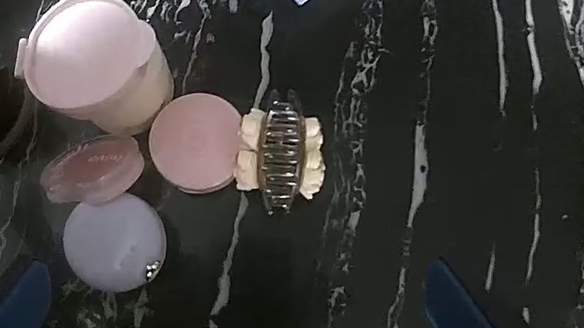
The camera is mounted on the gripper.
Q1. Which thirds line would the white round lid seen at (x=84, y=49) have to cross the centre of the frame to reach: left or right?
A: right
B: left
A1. A: right

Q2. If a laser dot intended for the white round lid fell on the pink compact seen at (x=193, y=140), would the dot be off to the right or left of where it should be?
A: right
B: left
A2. A: right

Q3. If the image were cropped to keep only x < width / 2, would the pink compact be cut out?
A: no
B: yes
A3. A: no

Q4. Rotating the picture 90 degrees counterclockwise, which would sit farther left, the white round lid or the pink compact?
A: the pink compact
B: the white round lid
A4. B: the white round lid

